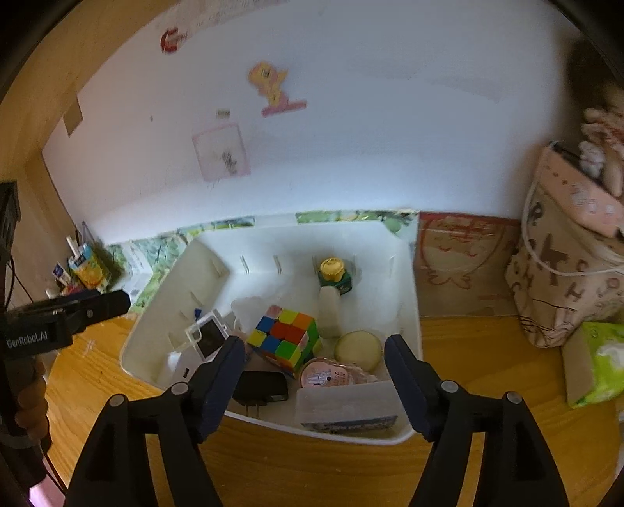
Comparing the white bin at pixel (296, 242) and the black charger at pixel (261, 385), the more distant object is the white bin.
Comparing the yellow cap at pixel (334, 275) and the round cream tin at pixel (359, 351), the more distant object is the yellow cap.
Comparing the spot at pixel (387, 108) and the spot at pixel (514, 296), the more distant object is the spot at pixel (514, 296).
